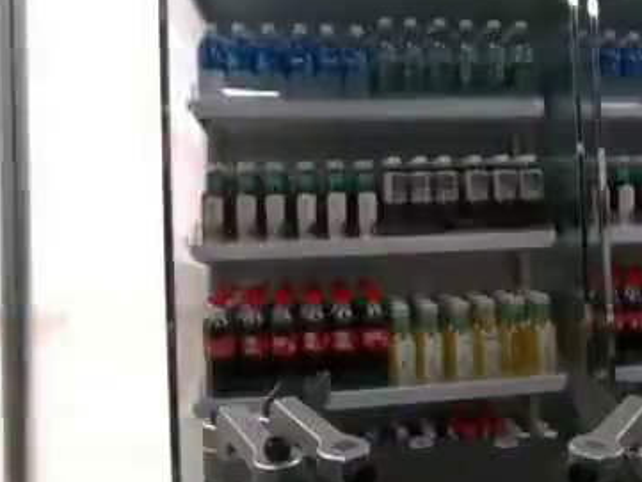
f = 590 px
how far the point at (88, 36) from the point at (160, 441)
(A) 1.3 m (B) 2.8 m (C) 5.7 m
A
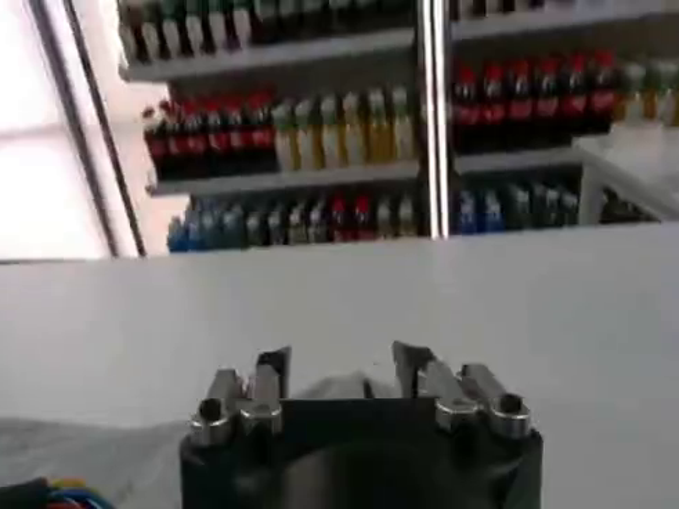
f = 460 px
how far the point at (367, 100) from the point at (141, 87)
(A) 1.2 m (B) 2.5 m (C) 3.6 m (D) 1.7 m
A
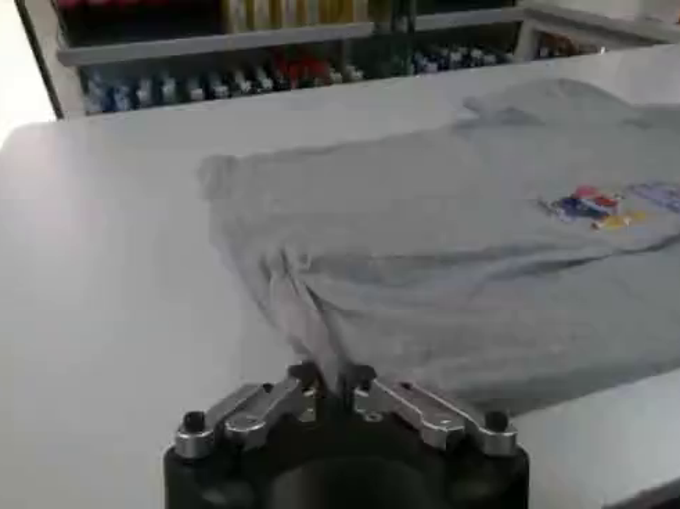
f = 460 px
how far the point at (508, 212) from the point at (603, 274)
0.1 m
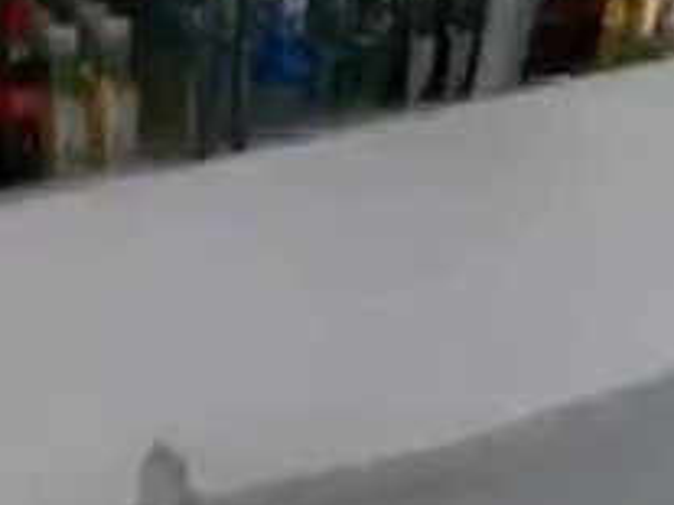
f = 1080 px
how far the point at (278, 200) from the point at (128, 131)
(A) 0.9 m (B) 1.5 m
A
